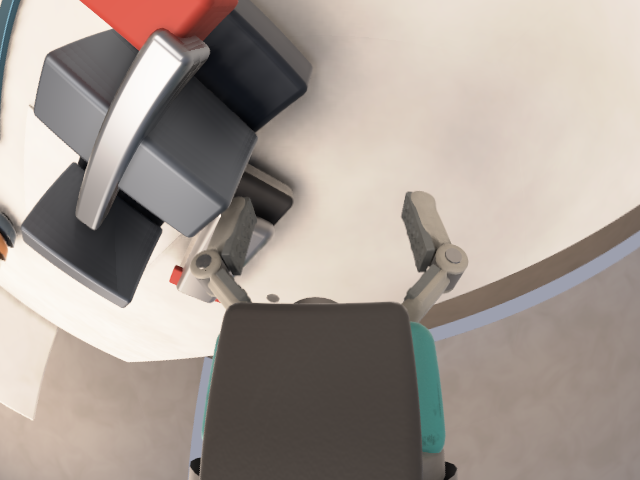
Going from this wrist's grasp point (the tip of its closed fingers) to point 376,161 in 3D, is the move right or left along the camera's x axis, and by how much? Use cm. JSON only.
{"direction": "right", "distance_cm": 3.6}

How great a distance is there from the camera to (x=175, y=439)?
6.875 ft

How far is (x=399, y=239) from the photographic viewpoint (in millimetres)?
238

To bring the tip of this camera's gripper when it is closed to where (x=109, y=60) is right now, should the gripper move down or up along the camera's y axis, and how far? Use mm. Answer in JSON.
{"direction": "up", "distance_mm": 42}

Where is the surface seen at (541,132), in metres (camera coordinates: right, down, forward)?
(0.172, -0.083, 0.138)

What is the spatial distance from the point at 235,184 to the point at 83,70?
0.218 ft

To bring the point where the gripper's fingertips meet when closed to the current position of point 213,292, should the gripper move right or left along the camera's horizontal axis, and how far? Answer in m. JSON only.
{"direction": "left", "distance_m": 0.042}

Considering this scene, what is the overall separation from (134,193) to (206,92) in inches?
1.98

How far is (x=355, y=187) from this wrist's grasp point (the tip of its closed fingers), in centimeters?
8.2

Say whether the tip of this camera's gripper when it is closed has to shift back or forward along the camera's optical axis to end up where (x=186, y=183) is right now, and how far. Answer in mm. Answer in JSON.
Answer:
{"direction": "back", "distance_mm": 49}

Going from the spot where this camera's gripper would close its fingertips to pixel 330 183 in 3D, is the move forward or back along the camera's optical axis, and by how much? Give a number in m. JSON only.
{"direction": "forward", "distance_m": 0.073}

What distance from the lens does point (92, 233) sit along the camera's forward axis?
0.370ft

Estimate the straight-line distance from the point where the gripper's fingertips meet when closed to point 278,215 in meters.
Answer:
0.077

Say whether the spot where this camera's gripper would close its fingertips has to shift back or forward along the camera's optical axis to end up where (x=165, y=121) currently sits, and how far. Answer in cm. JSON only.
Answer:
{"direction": "back", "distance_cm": 5.3}

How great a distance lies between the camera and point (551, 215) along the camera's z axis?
0.201 meters

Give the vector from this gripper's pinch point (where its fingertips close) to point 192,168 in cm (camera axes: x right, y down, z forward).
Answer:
(-4.2, -0.5, -4.9)

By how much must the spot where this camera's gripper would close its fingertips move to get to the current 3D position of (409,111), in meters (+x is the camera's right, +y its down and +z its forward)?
(0.053, -0.065, 0.026)

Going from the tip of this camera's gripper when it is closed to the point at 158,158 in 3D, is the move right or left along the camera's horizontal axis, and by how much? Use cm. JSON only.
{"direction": "left", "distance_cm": 5.0}

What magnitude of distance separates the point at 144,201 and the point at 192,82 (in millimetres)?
51

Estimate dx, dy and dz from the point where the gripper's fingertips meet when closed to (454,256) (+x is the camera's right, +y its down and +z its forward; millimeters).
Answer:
(44, 22, -35)
